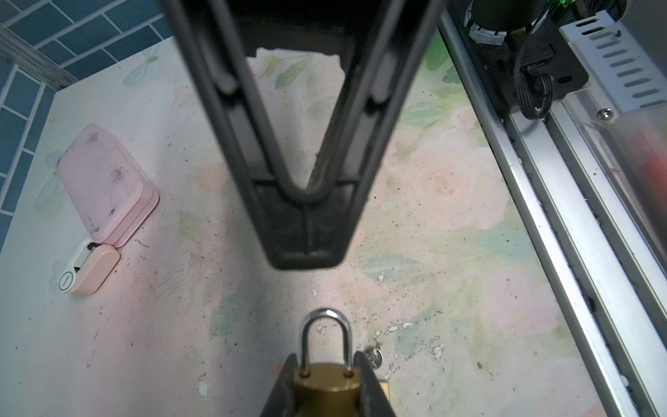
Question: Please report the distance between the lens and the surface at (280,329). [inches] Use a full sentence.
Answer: Looking through the camera, the surface at (280,329) is about 8.6in away.

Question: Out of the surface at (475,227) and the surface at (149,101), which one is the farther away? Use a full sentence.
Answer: Measured from the camera, the farther of the surface at (475,227) and the surface at (149,101) is the surface at (149,101).

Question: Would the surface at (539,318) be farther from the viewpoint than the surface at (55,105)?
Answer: nope

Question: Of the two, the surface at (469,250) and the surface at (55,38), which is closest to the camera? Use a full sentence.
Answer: Of the surface at (469,250) and the surface at (55,38), nearest the camera position is the surface at (469,250).

